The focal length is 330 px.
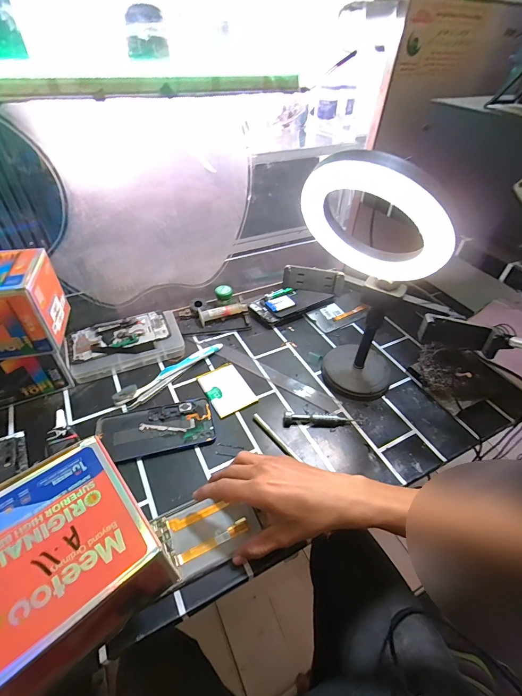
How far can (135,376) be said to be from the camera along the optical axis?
1.696 ft

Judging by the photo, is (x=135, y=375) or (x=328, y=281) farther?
(x=135, y=375)

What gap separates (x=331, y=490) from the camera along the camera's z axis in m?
0.316

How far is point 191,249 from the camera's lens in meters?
0.555

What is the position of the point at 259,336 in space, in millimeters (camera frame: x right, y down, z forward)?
(-2, -20, 591)

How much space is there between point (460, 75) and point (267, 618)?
1271 millimetres

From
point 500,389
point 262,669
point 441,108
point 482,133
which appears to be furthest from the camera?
point 262,669

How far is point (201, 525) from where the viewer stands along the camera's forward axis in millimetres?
360

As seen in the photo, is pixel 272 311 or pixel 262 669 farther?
pixel 262 669

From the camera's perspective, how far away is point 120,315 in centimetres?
56.4

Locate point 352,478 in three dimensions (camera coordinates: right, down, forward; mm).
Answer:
(92, 131, 331)

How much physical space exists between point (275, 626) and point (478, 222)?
3.521 feet

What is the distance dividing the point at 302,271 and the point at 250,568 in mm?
342

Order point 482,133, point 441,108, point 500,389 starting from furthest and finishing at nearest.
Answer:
point 500,389 → point 441,108 → point 482,133

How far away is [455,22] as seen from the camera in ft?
1.501

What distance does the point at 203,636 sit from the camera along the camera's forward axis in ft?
2.877

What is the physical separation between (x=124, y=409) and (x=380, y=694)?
1.483 ft

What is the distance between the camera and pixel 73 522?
199 mm

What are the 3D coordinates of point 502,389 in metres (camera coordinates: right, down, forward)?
(0.379, 0.065, 0.519)

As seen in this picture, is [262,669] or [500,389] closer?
[500,389]

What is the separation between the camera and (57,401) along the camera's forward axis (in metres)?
0.478

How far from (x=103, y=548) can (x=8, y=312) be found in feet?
0.988

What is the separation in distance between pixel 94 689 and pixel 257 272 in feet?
3.341
